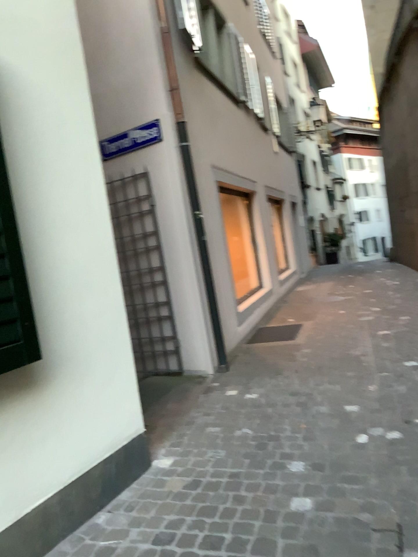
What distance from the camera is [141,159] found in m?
4.83

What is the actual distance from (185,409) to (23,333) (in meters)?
2.07

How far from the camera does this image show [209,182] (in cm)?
477

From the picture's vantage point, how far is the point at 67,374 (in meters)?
2.36

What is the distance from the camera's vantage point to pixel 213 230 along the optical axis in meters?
4.77

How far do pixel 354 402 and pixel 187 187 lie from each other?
2463mm

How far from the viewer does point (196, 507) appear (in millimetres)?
2373

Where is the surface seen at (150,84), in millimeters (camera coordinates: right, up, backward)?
(-578, 1877, -4664)

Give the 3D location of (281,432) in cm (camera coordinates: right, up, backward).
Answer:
(48, -107, -310)

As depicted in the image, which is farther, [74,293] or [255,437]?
[255,437]

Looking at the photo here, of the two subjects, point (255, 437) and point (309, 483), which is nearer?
point (309, 483)

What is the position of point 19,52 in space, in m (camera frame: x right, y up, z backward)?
(-0.93, 1.08, -2.29)

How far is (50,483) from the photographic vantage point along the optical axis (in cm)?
220

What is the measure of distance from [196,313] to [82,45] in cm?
263

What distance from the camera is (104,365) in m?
2.60

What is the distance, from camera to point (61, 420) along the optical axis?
7.51ft

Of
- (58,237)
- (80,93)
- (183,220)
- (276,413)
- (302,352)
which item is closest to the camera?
(58,237)

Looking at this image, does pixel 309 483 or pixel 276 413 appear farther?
pixel 276 413

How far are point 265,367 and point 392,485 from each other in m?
2.28

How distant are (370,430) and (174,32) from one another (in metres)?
3.95

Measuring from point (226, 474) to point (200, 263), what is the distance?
233cm

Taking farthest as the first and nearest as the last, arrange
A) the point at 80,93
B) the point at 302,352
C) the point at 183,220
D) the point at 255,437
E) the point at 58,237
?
the point at 302,352 > the point at 183,220 > the point at 255,437 > the point at 80,93 > the point at 58,237

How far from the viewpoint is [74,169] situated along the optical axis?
101 inches
